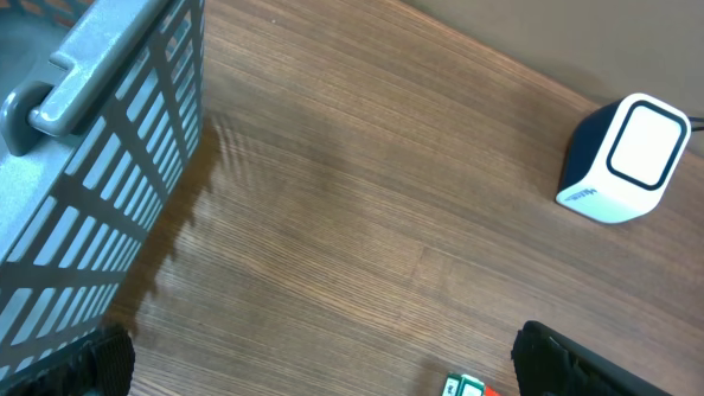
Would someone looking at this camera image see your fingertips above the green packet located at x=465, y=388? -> Yes
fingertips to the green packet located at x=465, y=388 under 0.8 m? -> Yes
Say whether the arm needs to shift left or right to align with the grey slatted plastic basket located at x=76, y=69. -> Left
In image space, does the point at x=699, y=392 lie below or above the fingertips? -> Below
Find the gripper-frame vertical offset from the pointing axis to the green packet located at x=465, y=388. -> Down: 0.246 m
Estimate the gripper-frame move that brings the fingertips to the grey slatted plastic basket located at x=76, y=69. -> Left: 0.077 m, then up: 0.059 m, then forward: 0.055 m
